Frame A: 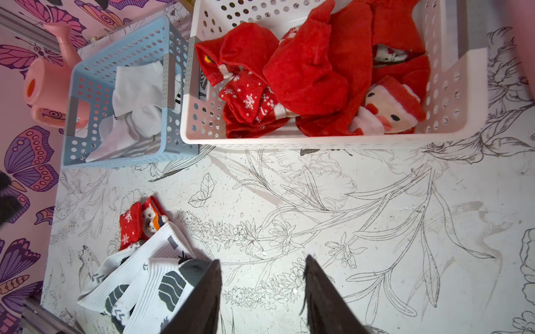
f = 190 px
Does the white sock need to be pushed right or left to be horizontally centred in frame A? right
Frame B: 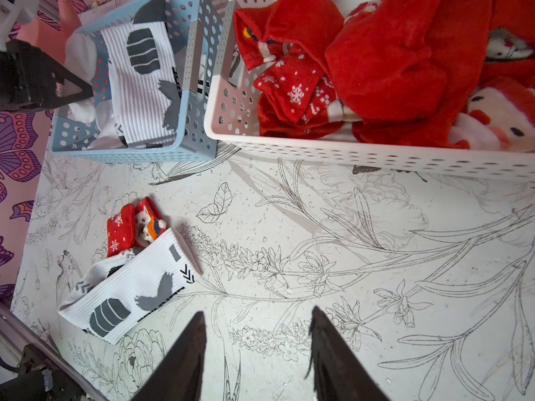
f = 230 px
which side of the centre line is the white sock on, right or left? left
